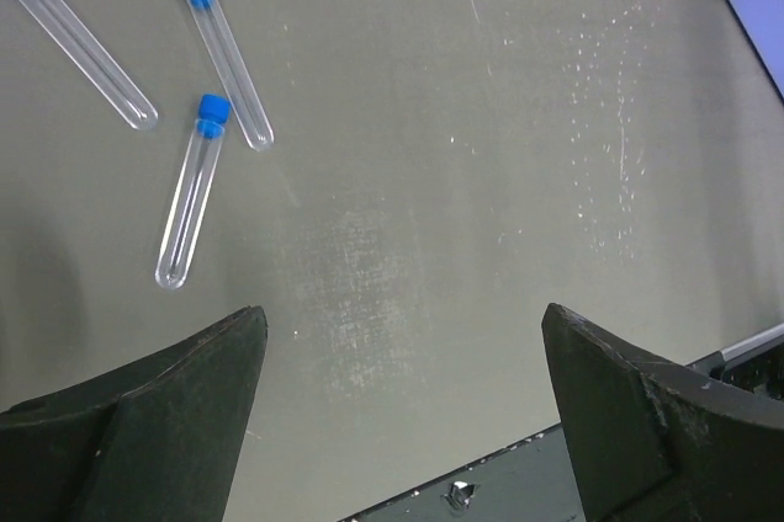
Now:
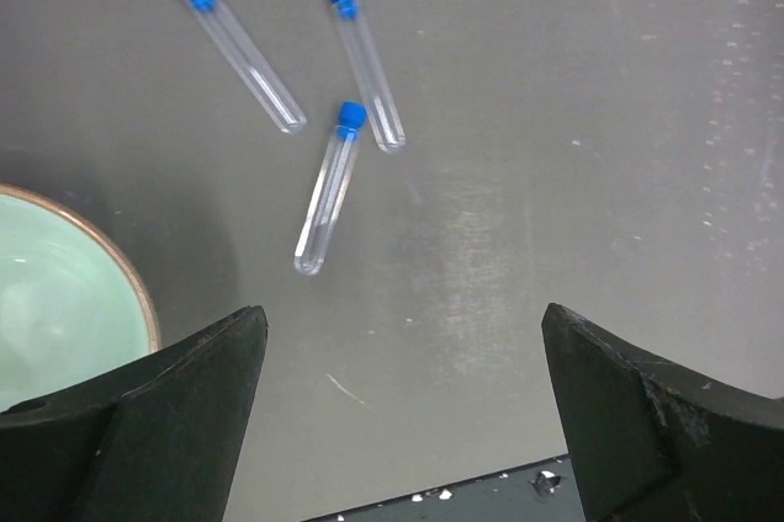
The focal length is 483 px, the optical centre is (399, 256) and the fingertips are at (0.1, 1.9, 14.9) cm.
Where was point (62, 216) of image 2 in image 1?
out of view
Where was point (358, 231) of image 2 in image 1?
[228, 237]
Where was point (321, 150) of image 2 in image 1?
[178, 148]
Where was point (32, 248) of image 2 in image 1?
out of view
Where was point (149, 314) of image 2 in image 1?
out of view
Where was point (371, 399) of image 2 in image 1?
[262, 426]
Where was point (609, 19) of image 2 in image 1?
[471, 23]
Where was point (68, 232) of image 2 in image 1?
out of view
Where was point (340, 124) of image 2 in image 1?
[201, 118]
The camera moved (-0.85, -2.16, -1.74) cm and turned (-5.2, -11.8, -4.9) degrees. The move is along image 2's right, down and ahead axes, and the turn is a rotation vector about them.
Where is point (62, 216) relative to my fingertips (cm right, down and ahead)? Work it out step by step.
In image 1: out of view, so can't triangulate
Estimated depth ≈ 16.2 cm
Right of the camera ≈ -11.5 cm
Down from the camera ≈ -1.4 cm
From the fingertips = (right, down, depth) − fingertips = (-11.5, -1.4, 16.2) − (0.1, 1.9, 14.9) = (-11.6, -3.3, 1.3) cm
Between the fingers? no
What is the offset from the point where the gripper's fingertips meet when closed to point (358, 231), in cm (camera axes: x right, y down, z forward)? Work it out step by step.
In image 1: (228, 237)
Lens distortion: small
Without the rotation = (228, 237) rotated by (5.2, 11.8, 4.9) degrees = (337, 185)
Disparity in y = 185 − 231 = -46 px
Pixels from centre = 185 − 256 = -71 px
Depth = (focal length × move down − pixels from centre × move ahead) ÷ disparity = (483 × (-2.16) − (-71) × (-1.74)) ÷ (-46) = (-1043.28 − 123.54) ÷ (-46) = -1166.82 ÷ (-46) = 25.4 cm
Right of the camera = (x − centre x) × depth ÷ focal length = (358 − 399) × 25.4 ÷ 483 = -2.2 cm
Down from the camera = (y − centre y) × depth ÷ focal length = (231 − 256) × 25.4 ÷ 483 = -1.3 cm
From the fingertips = (right, down, depth) − fingertips = (-2.2, -1.3, 25.4) − (0.1, 1.9, 14.9) = (-2.3, -3.2, 10.5) cm
Between the fingers? no
